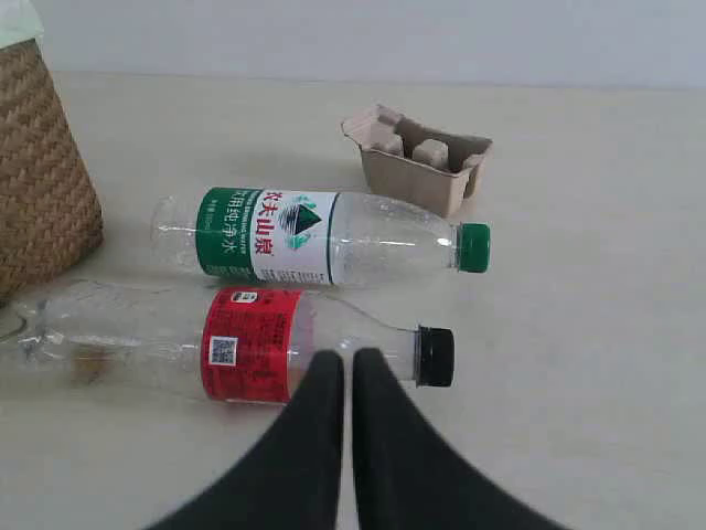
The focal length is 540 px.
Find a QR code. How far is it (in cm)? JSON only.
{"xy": [223, 351], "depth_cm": 28.0}
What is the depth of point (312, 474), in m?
0.072
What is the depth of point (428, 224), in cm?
36.2
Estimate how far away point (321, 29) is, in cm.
64.7
